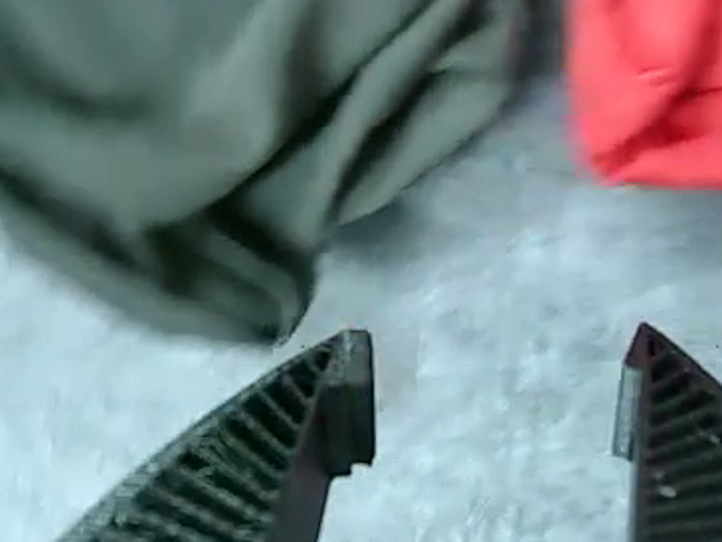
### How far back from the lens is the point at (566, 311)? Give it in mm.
about 214 mm

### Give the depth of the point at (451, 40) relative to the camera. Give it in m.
about 0.177 m

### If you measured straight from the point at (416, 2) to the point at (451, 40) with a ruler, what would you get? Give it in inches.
about 0.4 in

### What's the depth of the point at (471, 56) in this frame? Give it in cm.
about 17.4 cm

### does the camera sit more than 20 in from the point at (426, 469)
no

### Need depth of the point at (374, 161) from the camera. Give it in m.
about 0.187 m

